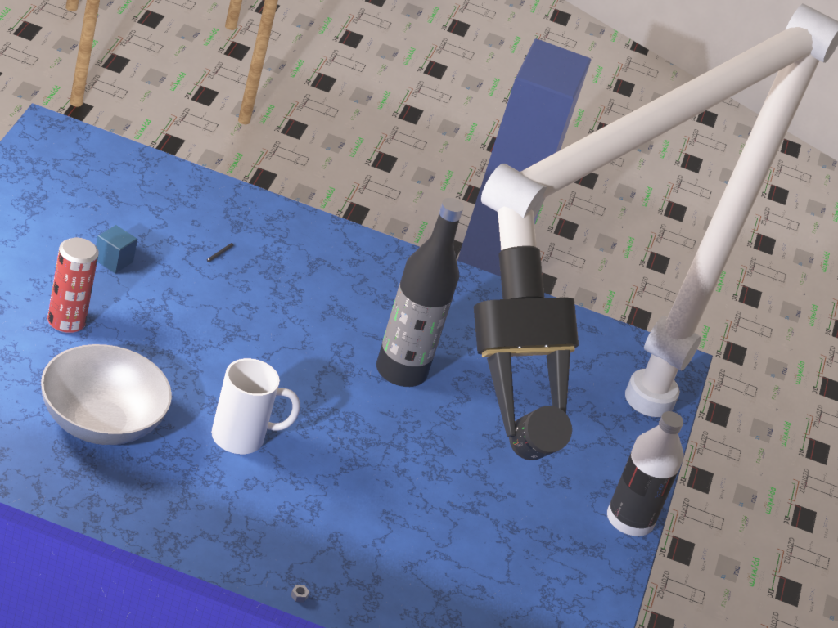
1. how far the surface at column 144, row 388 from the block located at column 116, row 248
about 0.27 meters
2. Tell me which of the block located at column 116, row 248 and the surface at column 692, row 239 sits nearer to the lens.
the block located at column 116, row 248
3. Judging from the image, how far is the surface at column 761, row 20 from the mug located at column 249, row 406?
about 2.88 meters
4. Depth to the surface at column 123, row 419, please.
about 2.92 meters
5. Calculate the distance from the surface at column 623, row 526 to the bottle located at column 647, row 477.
about 0.10 meters
